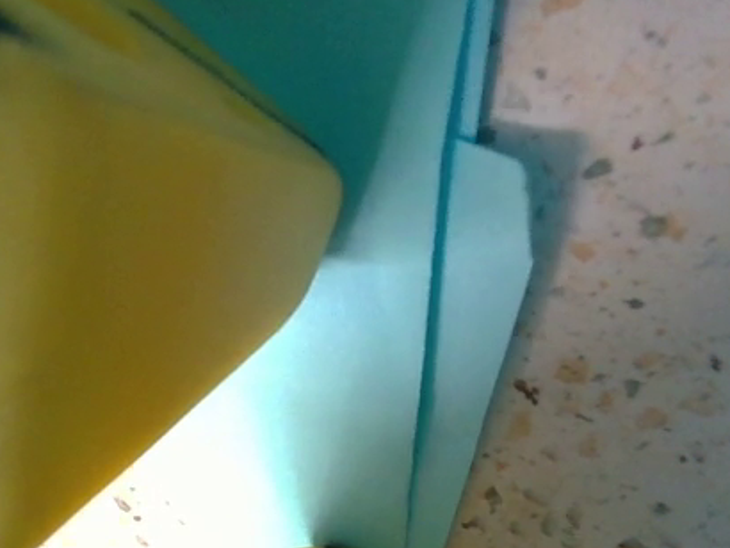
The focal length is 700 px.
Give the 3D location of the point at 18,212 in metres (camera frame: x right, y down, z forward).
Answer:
(-0.015, -0.003, 0.030)

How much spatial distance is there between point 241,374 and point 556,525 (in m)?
0.04

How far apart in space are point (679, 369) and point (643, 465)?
0.036 ft

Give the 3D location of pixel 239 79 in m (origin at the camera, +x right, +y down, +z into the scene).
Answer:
(-0.012, -0.018, 0.066)

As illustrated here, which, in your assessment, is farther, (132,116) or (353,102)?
(353,102)

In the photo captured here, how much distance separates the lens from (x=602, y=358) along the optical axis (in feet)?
0.21

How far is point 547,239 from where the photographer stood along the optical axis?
62 mm

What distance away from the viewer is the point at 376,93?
0.208 feet

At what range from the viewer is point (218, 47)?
6.9 cm

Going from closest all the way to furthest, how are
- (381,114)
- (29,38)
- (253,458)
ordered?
(29,38) < (381,114) < (253,458)

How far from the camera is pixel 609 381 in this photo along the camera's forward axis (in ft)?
0.21

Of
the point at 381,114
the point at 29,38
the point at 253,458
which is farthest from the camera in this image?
the point at 253,458

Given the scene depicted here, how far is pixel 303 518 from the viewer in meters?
0.09

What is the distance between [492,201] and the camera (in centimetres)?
6.3

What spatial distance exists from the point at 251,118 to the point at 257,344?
0.02 metres

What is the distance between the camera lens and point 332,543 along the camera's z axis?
8.9cm

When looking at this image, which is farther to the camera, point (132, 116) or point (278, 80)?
point (278, 80)

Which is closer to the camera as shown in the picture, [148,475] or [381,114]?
[381,114]

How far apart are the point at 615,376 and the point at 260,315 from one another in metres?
0.03

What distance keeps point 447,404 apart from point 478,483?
1.0 cm

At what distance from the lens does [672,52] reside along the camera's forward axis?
5.3 cm

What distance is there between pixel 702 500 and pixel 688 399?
0.01 m

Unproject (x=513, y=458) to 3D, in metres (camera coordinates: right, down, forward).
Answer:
(0.015, 0.019, 0.072)
